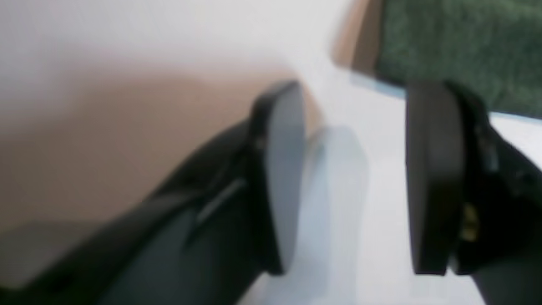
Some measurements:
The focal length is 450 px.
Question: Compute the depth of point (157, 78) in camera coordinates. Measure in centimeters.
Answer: 15.5 centimeters

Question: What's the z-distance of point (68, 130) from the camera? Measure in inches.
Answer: 6.3 inches

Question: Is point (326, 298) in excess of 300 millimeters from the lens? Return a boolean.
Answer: false

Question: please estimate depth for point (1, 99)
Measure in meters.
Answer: 0.161 meters

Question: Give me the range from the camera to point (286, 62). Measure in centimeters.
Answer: 15.0 centimeters

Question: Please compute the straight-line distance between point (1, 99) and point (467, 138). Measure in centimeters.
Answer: 14.5 centimeters

